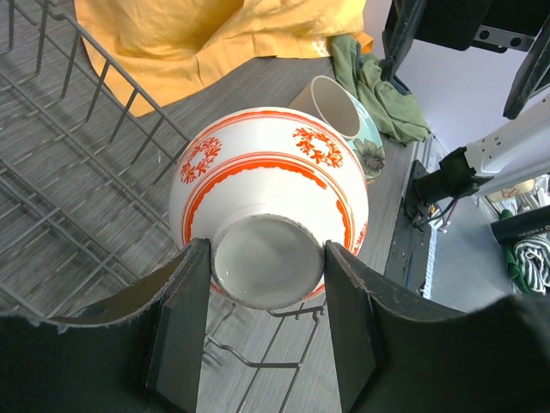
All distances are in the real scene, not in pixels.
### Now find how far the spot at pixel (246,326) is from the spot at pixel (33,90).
about 314 millimeters

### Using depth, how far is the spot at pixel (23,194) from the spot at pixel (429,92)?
about 931 millimeters

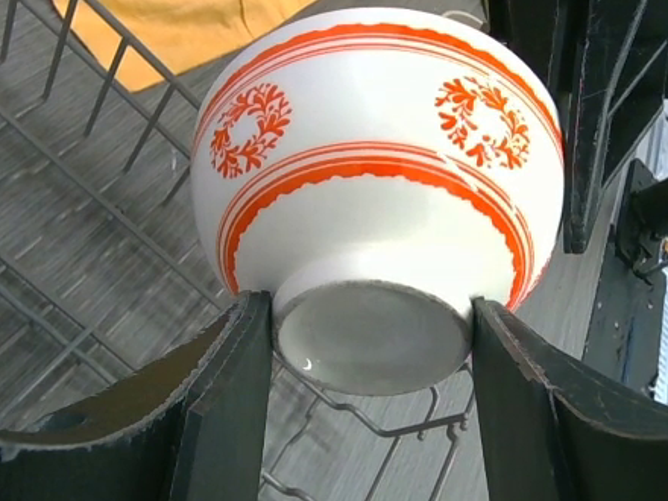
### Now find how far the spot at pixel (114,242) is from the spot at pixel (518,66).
about 266 millimeters

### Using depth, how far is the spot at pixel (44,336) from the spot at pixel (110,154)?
about 116 millimeters

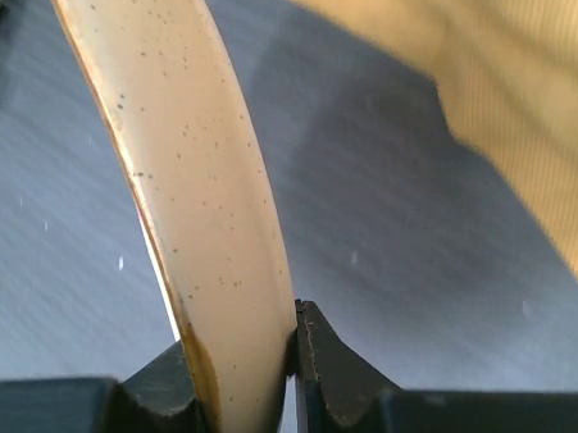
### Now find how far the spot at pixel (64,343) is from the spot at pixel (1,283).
about 83 millimeters

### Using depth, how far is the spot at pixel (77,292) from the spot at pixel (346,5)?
about 276 millimeters

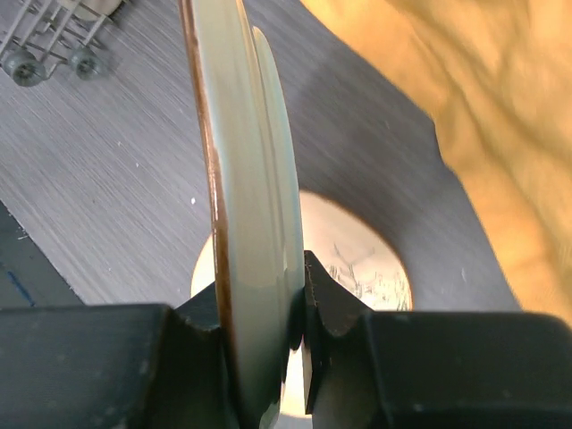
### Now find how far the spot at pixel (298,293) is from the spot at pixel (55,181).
about 439 millimeters

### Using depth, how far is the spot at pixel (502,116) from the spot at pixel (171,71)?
about 312 millimeters

